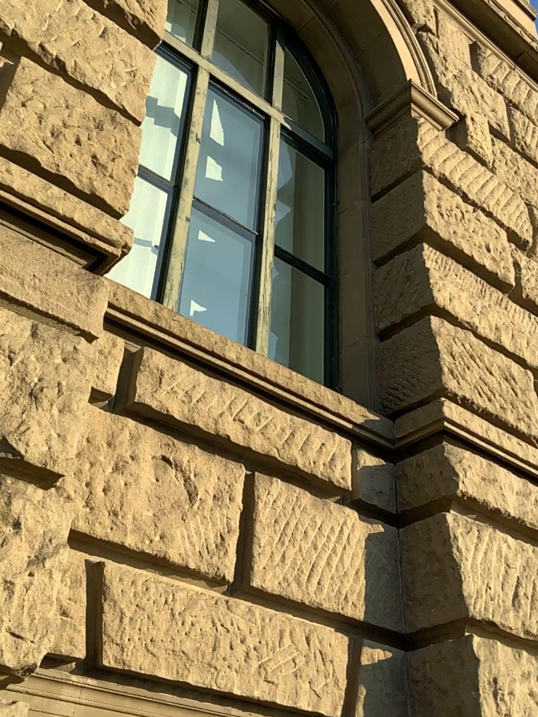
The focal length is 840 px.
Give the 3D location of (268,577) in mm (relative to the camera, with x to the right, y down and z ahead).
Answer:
(2, 790, 3101)

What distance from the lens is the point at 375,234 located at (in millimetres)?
4612

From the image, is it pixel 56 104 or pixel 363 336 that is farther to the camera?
pixel 363 336

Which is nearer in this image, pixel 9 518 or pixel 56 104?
pixel 9 518

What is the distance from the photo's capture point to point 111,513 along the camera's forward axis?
9.16 feet

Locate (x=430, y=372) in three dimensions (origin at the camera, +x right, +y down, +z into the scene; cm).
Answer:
(74, 6, 382)

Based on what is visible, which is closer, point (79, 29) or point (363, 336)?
point (79, 29)

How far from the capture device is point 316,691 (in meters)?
3.05

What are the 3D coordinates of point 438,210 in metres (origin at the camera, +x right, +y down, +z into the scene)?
(0.94, -0.82, 4.58)

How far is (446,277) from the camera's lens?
432 centimetres

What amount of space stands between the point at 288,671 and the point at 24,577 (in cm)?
122

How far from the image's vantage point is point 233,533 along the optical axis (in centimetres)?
309

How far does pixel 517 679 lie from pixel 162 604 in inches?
56.3

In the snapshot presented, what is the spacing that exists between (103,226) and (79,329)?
1.36 feet

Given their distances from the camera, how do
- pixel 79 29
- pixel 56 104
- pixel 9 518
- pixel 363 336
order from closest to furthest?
pixel 9 518
pixel 56 104
pixel 79 29
pixel 363 336

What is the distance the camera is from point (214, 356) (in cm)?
340

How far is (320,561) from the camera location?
3304 mm

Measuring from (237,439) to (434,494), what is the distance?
0.92 meters

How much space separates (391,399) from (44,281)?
1.89 metres

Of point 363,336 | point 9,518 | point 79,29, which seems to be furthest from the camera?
point 363,336

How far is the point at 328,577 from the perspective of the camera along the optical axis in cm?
329

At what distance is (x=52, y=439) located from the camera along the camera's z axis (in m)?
2.32

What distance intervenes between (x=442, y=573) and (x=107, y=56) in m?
2.43
